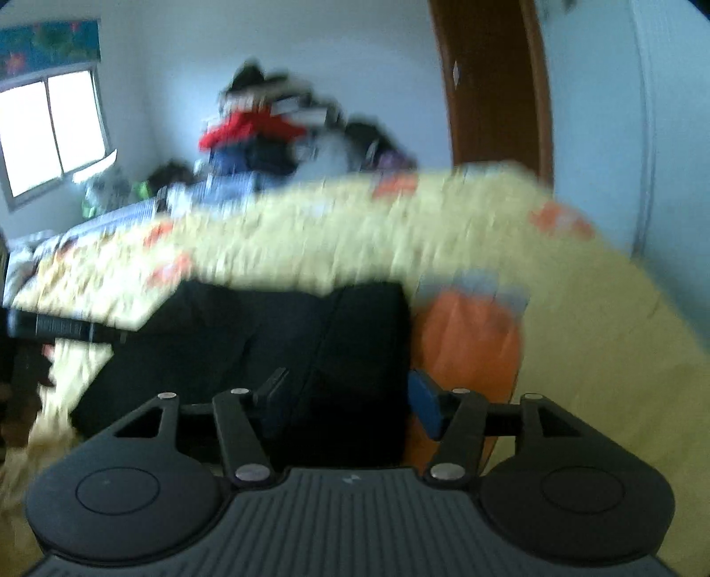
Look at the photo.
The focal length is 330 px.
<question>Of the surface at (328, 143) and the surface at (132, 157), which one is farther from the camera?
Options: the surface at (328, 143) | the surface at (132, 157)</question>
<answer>the surface at (132, 157)</answer>
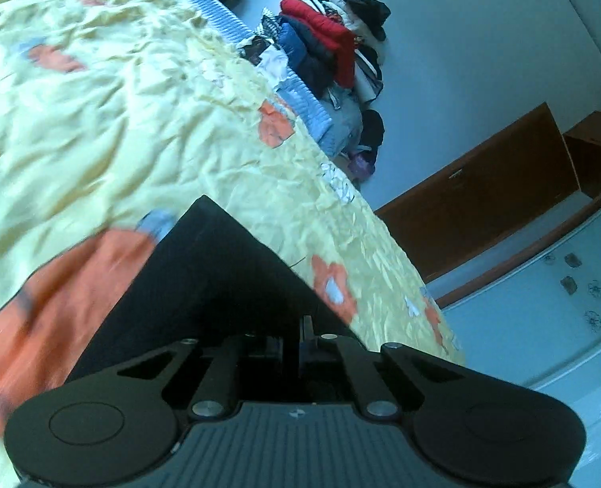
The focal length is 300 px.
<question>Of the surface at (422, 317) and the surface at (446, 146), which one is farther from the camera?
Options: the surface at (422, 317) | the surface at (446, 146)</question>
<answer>the surface at (446, 146)</answer>
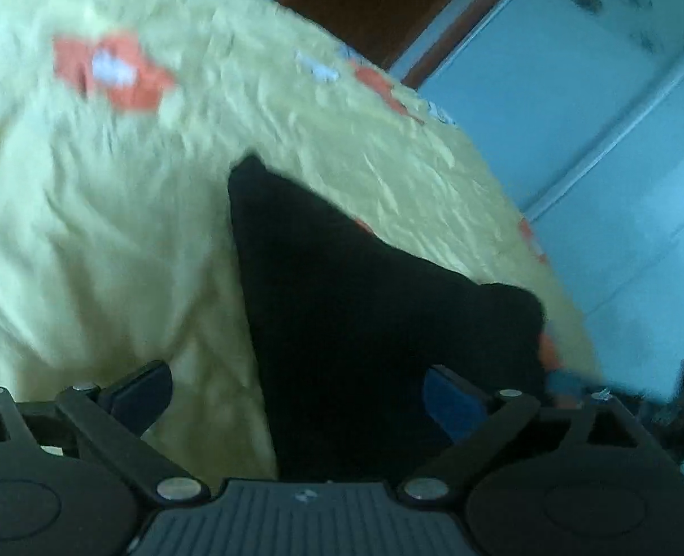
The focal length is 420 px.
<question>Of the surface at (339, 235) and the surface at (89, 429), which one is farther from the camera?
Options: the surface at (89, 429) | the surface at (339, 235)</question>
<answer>the surface at (339, 235)</answer>
